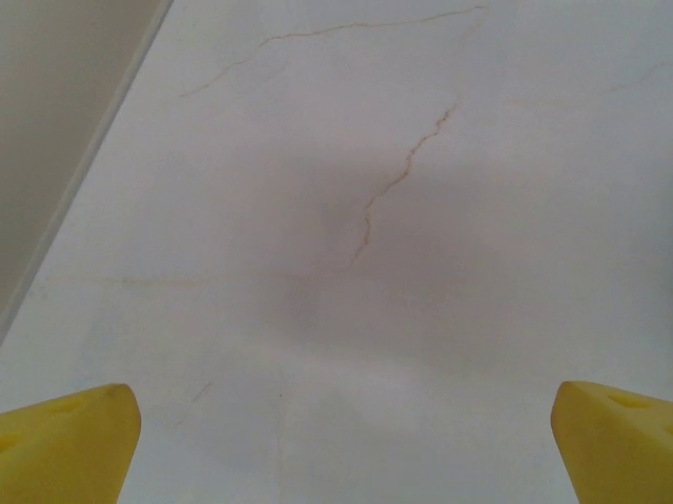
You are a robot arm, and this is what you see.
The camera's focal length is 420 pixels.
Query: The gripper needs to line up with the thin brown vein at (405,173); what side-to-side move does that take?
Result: Right 31 mm
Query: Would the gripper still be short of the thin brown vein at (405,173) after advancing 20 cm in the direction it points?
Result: No
